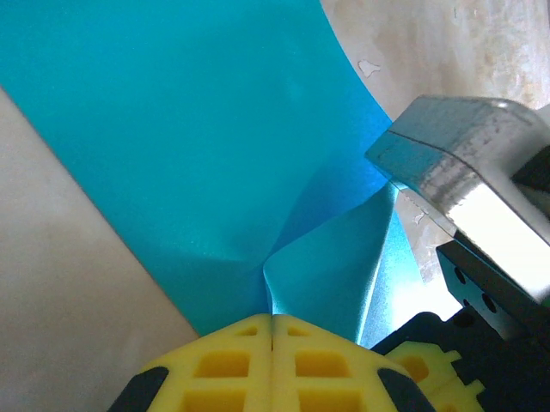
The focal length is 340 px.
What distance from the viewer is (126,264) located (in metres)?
0.073

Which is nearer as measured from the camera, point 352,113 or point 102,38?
point 102,38

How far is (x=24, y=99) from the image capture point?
2.38 inches

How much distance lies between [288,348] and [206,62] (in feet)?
0.234

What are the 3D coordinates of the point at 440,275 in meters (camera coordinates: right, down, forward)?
(0.095, 0.037, 0.186)

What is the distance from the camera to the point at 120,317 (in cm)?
7.2

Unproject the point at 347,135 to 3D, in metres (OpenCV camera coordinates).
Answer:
(0.029, -0.028, 0.127)

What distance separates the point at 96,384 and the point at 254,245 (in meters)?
0.049

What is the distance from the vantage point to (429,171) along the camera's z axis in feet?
0.216

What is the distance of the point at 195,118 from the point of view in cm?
8.4

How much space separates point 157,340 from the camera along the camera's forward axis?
7.8cm

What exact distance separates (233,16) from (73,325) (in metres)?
0.085

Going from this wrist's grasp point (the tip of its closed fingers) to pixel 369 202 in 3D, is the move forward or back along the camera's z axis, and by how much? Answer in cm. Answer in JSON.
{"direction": "forward", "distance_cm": 4.2}

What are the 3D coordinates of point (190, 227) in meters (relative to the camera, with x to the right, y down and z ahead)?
(-0.019, 0.004, 0.083)

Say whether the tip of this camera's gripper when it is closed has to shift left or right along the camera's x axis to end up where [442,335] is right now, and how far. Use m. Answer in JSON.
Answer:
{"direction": "right", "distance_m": 0.053}

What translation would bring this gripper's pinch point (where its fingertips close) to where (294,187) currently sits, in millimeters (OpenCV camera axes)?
(7, -41, 14)

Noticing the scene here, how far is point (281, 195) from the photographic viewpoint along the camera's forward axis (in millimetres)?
104

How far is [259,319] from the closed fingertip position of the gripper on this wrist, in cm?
1.0

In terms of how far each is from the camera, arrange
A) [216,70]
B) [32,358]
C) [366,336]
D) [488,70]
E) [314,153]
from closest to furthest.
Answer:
[32,358] < [216,70] < [314,153] < [366,336] < [488,70]

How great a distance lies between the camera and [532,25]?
13.54 inches

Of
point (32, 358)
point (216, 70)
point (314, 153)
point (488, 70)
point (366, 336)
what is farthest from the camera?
point (488, 70)

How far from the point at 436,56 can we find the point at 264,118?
0.138 metres

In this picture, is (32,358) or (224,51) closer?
(32,358)

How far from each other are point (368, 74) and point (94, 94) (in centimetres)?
10.7

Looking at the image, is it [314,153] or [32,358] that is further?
[314,153]

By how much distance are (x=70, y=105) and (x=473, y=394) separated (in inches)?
4.54

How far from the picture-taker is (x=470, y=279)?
0.368 ft
